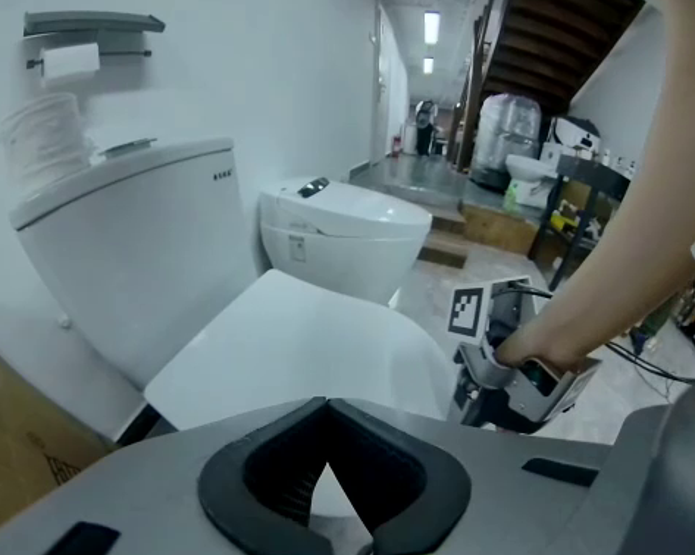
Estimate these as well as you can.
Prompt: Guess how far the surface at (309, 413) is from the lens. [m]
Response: about 0.085 metres

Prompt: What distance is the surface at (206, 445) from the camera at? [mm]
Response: about 53 millimetres

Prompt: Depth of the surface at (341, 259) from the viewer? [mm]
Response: about 772 millimetres

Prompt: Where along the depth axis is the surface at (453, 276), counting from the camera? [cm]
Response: about 132.7 centimetres

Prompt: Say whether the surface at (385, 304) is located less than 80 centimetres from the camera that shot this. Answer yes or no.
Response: no

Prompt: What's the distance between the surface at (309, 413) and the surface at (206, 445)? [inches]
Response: about 1.7 inches

